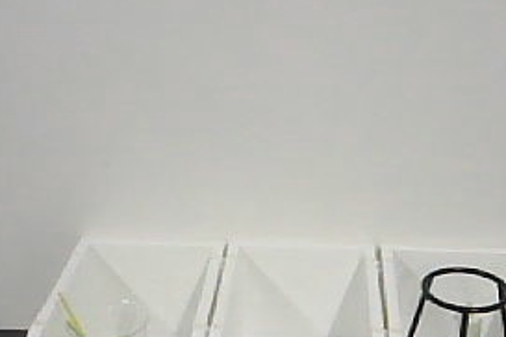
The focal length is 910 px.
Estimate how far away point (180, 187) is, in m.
0.939
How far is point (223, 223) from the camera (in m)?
0.957
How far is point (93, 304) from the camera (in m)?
0.969
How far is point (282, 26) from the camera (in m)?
0.868
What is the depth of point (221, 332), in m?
0.806
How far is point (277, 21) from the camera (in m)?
0.864
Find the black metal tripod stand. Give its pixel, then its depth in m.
(505, 287), 0.938 m
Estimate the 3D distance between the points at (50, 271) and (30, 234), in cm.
4.8
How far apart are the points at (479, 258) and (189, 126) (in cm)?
32.4
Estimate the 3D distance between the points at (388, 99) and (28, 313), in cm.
45.7
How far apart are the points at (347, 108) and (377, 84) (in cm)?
3.7
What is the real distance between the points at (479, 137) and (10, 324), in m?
0.544
